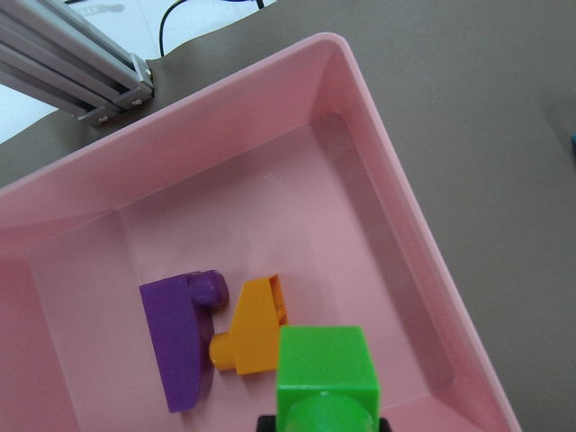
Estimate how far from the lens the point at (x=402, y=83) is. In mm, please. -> About 318 millimeters
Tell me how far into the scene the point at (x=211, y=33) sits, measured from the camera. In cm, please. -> About 34.8 centimeters
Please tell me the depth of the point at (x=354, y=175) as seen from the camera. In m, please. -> About 0.318 meters
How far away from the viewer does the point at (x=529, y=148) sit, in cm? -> About 29.7 centimeters
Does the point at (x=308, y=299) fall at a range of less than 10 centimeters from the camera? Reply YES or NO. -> NO
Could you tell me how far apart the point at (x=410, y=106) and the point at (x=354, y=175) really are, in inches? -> About 2.7 inches
